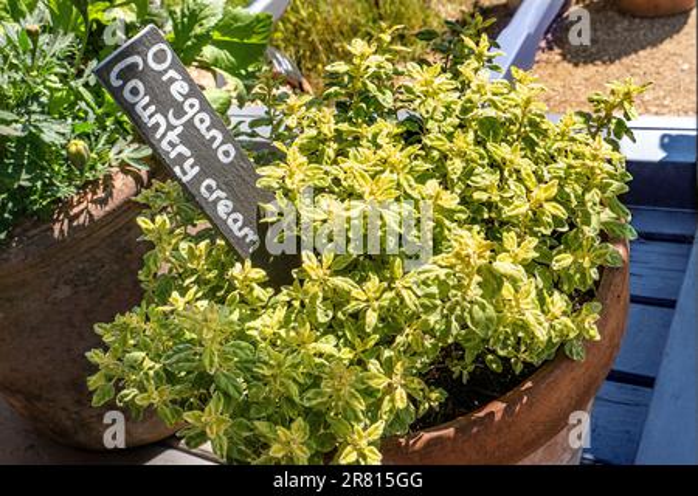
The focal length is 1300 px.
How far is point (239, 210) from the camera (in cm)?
84.8
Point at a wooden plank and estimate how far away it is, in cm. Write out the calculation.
Location: (618, 422)
Edge pixels: (608, 462), (627, 385)
Size in the image = √((627 - 608)² + (462 - 385)²) = 79 px
True size ≈ 6.3 cm
Distance = focal length · true size / size in the image = 1300 · 6.3 / 79 = 103.7 cm
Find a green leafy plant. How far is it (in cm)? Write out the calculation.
Location: (359, 301)
Edge pixels: (98, 403), (638, 92)
Size in the image = √((638 - 98)² + (403 - 92)²) = 623 px
True size ≈ 40.1 cm
Distance = focal length · true size / size in the image = 1300 · 40.1 / 623 = 83.7 cm
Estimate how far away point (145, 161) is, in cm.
100.9
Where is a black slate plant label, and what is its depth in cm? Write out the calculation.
Location: (188, 134)
Edge pixels: (126, 44), (259, 242)
Size in the image = √((259 - 126)² + (242 - 44)²) = 239 px
True size ≈ 15.0 cm
Distance = focal length · true size / size in the image = 1300 · 15.0 / 239 = 81.6 cm
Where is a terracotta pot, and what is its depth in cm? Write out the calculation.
Location: (531, 402)
Edge pixels: (407, 464), (627, 312)
Size in the image = √((627 - 407)² + (464 - 312)²) = 267 px
True size ≈ 17.0 cm
Distance = focal length · true size / size in the image = 1300 · 17.0 / 267 = 82.8 cm
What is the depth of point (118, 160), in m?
0.992
